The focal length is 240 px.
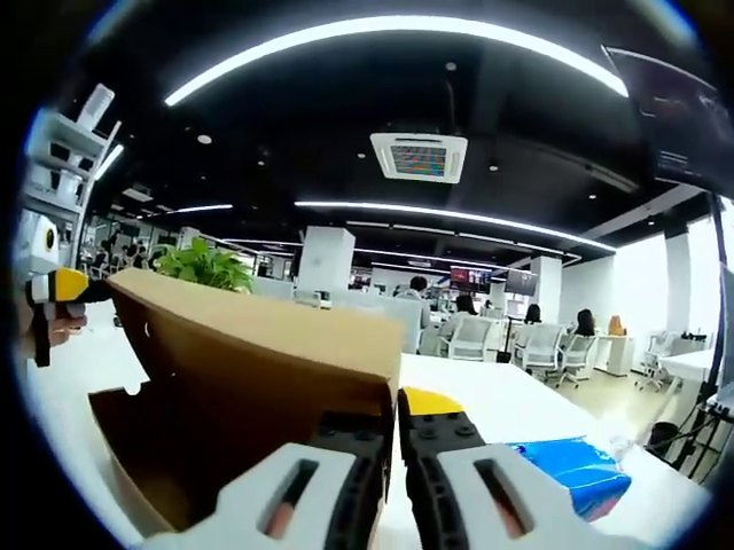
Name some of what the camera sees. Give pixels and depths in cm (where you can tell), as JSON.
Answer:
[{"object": "brown cardboard shoe-box lid", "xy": [247, 374]}, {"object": "white table", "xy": [505, 401], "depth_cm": 53.3}, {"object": "blue soft packet", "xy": [568, 464]}]

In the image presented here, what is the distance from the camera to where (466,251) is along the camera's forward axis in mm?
4758

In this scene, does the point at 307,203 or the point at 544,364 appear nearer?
the point at 544,364

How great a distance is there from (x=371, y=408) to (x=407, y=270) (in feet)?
15.287

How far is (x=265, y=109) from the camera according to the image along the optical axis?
186.0 centimetres

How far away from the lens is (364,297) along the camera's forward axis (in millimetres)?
1201

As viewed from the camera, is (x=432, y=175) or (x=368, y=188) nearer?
(x=432, y=175)

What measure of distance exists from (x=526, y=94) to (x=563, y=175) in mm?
1476

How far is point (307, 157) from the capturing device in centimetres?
281.0

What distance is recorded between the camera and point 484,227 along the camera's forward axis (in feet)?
14.238

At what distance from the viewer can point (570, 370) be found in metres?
2.593

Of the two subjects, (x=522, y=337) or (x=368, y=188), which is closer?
(x=522, y=337)

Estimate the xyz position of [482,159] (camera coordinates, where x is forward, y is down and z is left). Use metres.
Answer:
(2.543, -1.462, -1.177)

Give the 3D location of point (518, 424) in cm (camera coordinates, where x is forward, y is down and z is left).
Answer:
(39.3, 31.5, -28.6)

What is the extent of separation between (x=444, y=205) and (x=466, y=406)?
3.806 meters

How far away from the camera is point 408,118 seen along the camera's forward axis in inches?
79.97

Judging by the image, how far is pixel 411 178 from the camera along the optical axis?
2.830 m

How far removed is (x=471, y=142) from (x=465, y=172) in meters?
0.602
